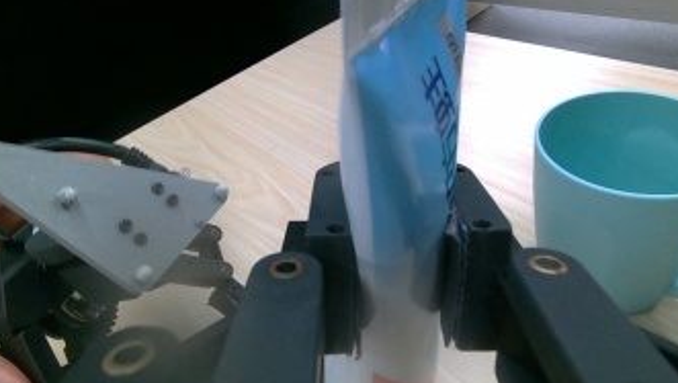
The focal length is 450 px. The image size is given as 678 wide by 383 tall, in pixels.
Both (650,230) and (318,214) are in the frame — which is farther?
(650,230)

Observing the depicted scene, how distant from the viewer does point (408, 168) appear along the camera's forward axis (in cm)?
7.0

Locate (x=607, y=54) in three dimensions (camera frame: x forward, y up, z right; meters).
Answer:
(1.607, 0.513, 1.003)

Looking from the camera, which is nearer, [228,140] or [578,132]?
[578,132]

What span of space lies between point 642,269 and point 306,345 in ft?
0.73

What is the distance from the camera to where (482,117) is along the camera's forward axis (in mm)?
418

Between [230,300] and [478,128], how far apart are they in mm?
269

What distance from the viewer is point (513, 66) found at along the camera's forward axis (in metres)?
0.47

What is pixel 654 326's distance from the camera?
242 millimetres

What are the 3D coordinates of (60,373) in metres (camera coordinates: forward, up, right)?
(0.184, -0.073, -0.112)

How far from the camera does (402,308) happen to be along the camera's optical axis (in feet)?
0.27

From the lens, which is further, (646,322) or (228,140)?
(228,140)

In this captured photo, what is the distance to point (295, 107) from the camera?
1.662ft

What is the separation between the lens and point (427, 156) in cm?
7.2

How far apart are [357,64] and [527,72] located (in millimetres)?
456

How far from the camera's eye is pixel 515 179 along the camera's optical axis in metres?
0.35

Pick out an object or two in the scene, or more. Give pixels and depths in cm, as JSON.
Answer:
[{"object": "blue-and-white soft plastic toothpaste tube", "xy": [406, 140], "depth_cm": 6.8}]
